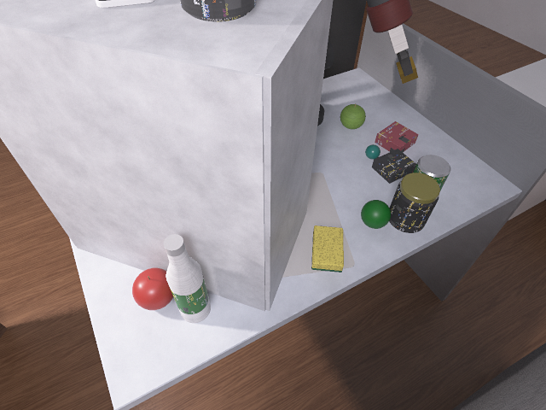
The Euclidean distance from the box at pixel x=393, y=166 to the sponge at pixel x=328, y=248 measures 0.321 m.
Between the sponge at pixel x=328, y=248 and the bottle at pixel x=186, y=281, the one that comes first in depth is the bottle.
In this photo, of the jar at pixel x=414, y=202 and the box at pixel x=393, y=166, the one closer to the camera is the jar.
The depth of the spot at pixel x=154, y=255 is 0.728 m.
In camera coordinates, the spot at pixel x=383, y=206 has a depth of 0.841 m.
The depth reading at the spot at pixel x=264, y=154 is 0.433 m.
